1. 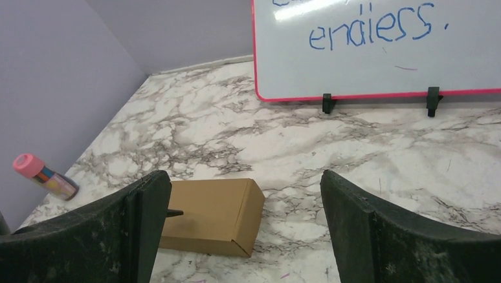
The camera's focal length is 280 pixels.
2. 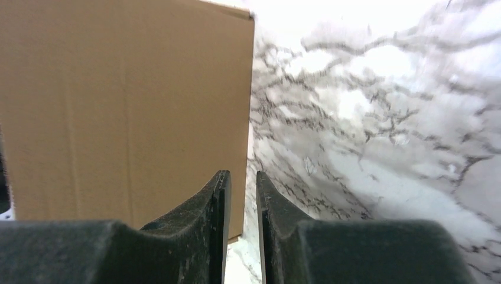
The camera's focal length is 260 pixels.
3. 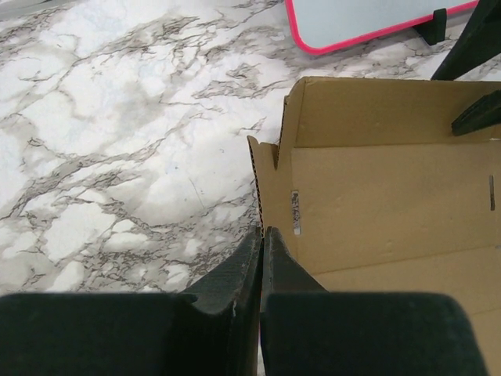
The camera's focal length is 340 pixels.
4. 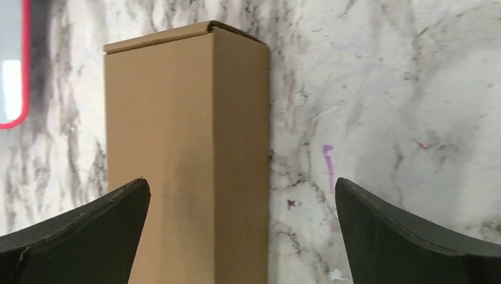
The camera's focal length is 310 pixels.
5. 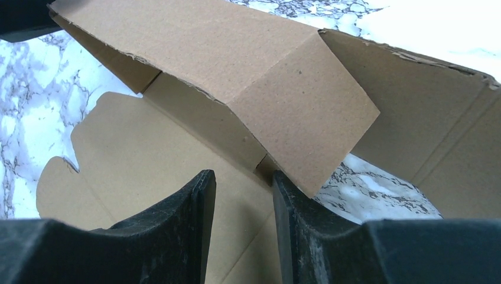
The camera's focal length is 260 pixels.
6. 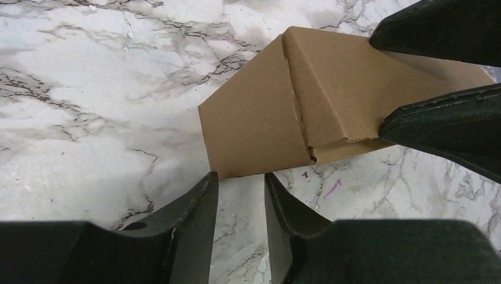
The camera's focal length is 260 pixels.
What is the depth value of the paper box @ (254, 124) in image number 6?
11.7 cm
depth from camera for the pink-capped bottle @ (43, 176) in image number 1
58.6 cm
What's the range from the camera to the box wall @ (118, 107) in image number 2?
13.3 cm
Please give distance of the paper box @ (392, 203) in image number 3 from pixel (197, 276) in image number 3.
16.2 cm
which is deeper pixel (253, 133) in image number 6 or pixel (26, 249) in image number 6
pixel (253, 133) in image number 6
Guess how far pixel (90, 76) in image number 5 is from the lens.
29.2 cm
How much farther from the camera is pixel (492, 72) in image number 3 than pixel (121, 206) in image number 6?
19.8 cm
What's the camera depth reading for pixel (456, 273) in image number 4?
6.0 cm
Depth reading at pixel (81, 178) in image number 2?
12.9 cm
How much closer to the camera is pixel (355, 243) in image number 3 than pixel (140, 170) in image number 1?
35.9 cm
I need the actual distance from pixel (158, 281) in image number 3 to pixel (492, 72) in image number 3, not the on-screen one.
38.7 cm
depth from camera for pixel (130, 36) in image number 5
11.8 cm
